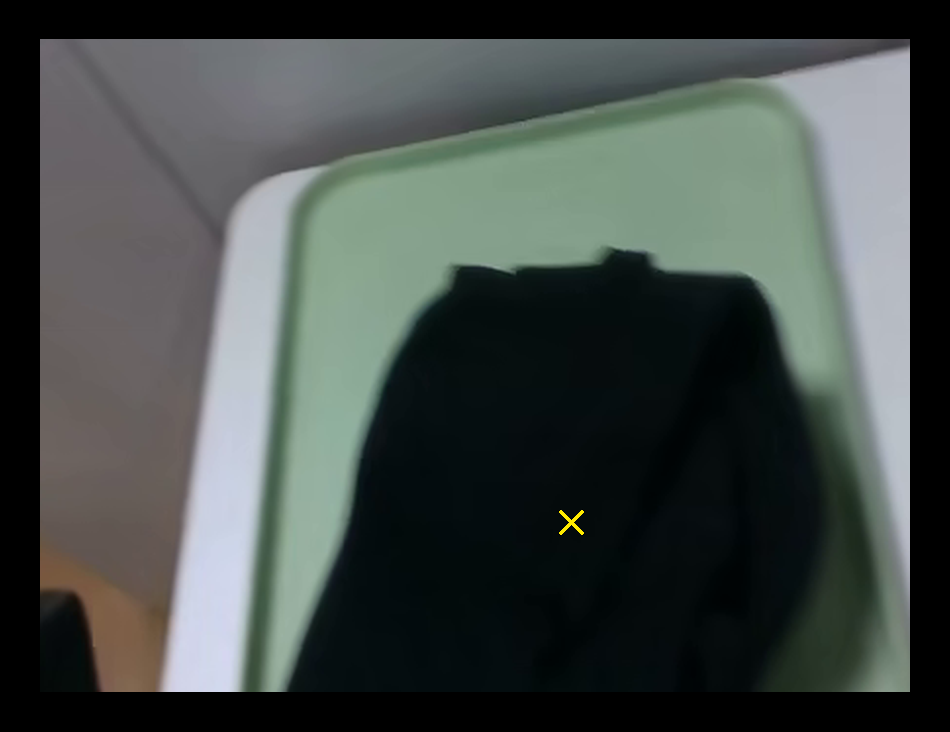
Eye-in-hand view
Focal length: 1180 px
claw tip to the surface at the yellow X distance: 0.323 m
